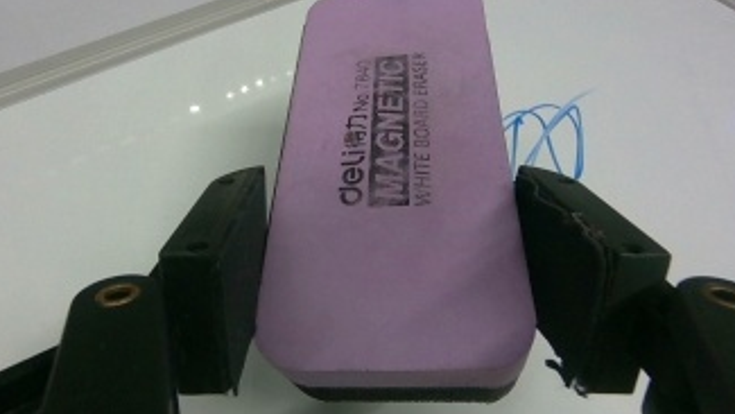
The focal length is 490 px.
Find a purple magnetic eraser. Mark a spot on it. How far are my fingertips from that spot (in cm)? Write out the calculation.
Where the fingertips would meet: at (385, 220), depth ≈ 11.4 cm
Purple magnetic eraser: at (394, 308), depth ≈ 8.4 cm
Forward = object depth - fingertip depth = 8.4 - 11.4 = -3.0 cm
Right of the fingertips ≈ -0.1 cm
Down from the fingertips ≈ 1.3 cm
Straight-line distance = sqrt(forward^2 + right^2 + down^2) = sqrt((-3.0)^2 + (-0.1)^2 + 1.3^2) = 3.3 cm
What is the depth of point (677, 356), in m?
0.064
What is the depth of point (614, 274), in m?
0.069
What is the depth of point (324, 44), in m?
0.130
